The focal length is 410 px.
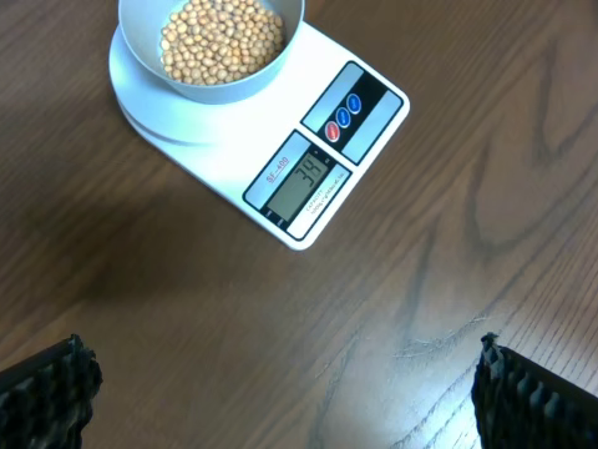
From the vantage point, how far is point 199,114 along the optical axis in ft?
0.95

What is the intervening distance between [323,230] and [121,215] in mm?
157

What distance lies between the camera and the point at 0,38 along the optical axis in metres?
0.34

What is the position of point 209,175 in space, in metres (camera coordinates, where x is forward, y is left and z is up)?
(0.296, 0.066, 0.036)

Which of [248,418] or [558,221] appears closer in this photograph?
[248,418]

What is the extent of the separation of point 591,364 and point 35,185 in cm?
44.5

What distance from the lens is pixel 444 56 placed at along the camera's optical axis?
13.63 inches

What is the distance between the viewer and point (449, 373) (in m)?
0.29

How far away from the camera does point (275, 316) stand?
0.982 ft

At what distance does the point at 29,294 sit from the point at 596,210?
44.3 centimetres

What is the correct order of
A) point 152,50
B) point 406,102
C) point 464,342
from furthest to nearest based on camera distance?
1. point 406,102
2. point 464,342
3. point 152,50

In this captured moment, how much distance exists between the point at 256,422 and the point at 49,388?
0.23 meters

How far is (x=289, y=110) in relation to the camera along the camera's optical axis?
0.31 metres

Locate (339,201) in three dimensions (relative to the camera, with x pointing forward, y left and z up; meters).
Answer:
(0.304, -0.030, 0.017)

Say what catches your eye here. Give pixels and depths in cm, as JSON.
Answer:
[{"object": "white digital scale", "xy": [350, 141], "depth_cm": 31.1}]

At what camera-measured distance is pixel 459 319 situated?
30.3 cm

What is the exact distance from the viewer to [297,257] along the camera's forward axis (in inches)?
12.14

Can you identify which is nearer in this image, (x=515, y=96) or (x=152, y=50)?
(x=152, y=50)
